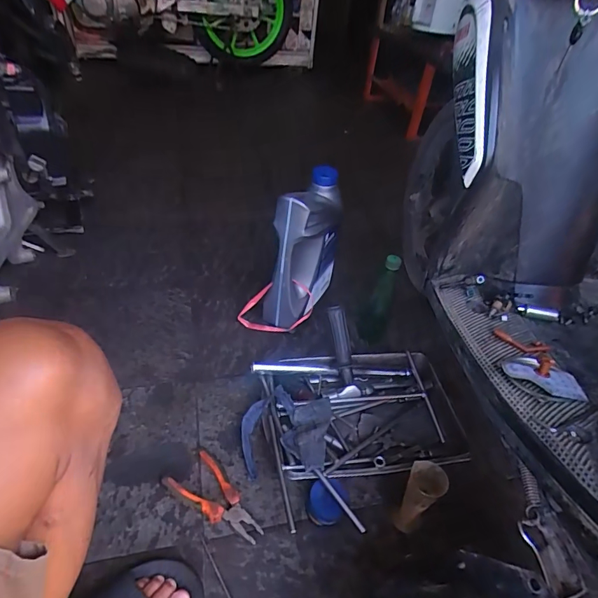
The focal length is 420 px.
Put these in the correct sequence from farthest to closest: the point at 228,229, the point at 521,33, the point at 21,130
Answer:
1. the point at 228,229
2. the point at 21,130
3. the point at 521,33

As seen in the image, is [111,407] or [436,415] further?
[436,415]

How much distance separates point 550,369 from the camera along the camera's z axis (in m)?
0.527

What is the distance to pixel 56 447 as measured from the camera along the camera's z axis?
0.307m

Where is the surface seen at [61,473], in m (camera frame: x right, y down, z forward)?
(-0.181, 0.133, 0.319)

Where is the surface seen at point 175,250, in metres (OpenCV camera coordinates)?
(-0.322, -0.126, 1.095)

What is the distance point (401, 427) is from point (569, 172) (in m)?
0.491

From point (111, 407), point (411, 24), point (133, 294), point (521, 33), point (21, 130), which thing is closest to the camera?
point (111, 407)

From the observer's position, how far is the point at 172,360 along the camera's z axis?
2.827ft

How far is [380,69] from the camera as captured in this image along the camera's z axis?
2.265m

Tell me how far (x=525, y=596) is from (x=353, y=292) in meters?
0.780

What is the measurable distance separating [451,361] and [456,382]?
0.213 feet

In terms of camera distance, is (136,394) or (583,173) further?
(136,394)

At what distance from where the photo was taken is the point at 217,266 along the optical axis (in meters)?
1.098

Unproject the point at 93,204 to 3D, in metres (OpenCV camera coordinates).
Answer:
(-0.601, -0.276, 1.222)

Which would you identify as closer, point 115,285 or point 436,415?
point 436,415

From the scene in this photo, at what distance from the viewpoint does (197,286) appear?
1067 mm

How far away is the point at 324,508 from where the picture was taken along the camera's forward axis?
0.629 m

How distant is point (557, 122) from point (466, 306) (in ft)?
0.947

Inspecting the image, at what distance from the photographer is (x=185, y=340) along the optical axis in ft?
2.987

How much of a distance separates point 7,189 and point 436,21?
212.7 centimetres

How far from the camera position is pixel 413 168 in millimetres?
1144

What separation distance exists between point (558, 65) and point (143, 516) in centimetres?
86.0
